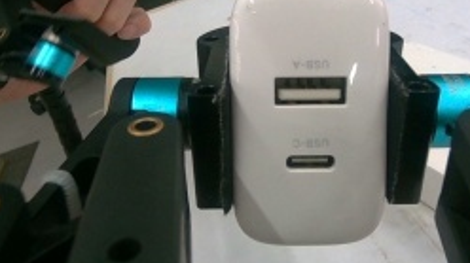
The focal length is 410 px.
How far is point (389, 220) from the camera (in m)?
0.21
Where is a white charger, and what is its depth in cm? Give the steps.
Position in the image: (309, 25)
Edge pixels: (234, 111), (385, 111)
Span in pixels = 385 - 234 = 151 px
Actual span ≈ 3.4 cm
Depth = focal length * actual span / span in pixels = 410 * 3.4 / 151 = 9.2 cm
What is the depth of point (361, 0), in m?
0.09
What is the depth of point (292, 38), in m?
0.09
